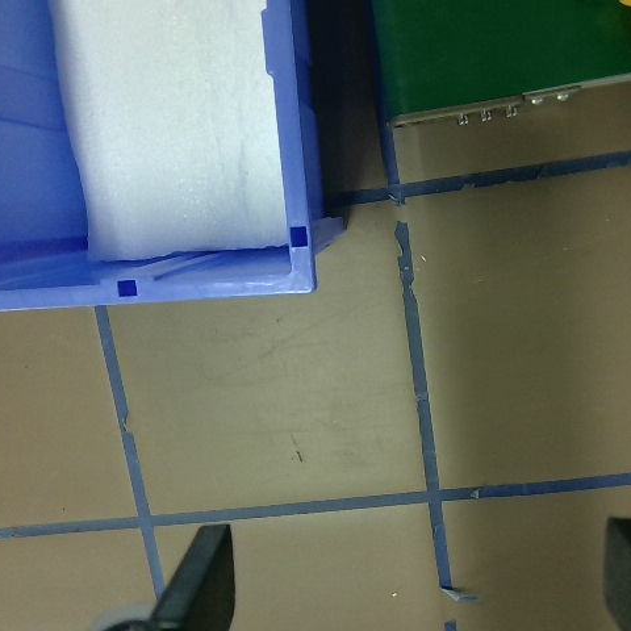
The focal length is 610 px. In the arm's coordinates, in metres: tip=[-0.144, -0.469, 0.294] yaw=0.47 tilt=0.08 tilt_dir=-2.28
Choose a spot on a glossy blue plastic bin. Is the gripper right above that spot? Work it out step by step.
Glossy blue plastic bin: pixel (13, 204)
Going straight down, the gripper lands at: (415, 336)
Error right in the picture ≈ -0.236 m
Error up in the picture ≈ 0.100 m
Picture right, in the arm's axes = (cos(yaw), sin(yaw)) = (cos(0.47), sin(0.47)) = (0.892, 0.453)
Picture up, in the arm's axes = (-sin(yaw), cos(yaw)) = (-0.453, 0.892)
Move = error right × picture right + error up × picture up = -0.236 × (0.892, 0.453) + 0.100 × (-0.453, 0.892) = (-0.256, -0.018) m
New position = tip + move = (-0.144, -0.469) + (-0.256, -0.018) = (-0.400, -0.487) m
Distance to move = √((-0.256)² + (-0.018)²) = 0.257 m
Lined up (within 0.02 m)? 0.257 ≥ 0.02, so no
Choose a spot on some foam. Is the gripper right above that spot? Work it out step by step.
Foam: pixel (168, 95)
Going straight down, the gripper lands at: (415, 336)
Error right in the picture ≈ -0.159 m
Error up in the picture ≈ 0.171 m
Picture right, in the arm's axes = (cos(yaw), sin(yaw)) = (cos(0.47), sin(0.47)) = (0.892, 0.453)
Picture up, in the arm's axes = (-sin(yaw), cos(yaw)) = (-0.453, 0.892)
Move = error right × picture right + error up × picture up = -0.159 × (0.892, 0.453) + 0.171 × (-0.453, 0.892) = (-0.219, 0.081) m
New position = tip + move = (-0.144, -0.469) + (-0.219, 0.081) = (-0.363, -0.388) m
Distance to move = √((-0.219)² + 0.081²) = 0.233 m
Lined up (within 0.02 m)? 0.233 ≥ 0.02, so no
